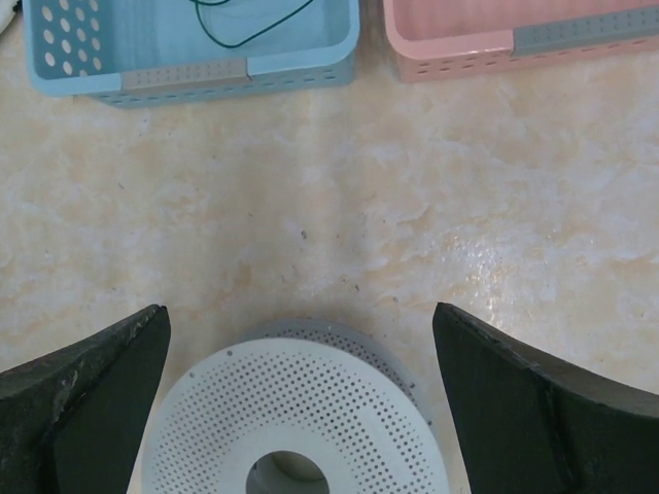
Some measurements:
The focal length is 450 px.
- the spot at (232, 256) depth from viewpoint: 34.6 centimeters
- the spot at (485, 97) depth from viewpoint: 32.0 centimeters
- the spot at (349, 44) depth from viewpoint: 24.6 centimeters
- the spot at (309, 399) depth from viewpoint: 27.3 centimeters
- the spot at (501, 250) depth from viewpoint: 32.1 centimeters
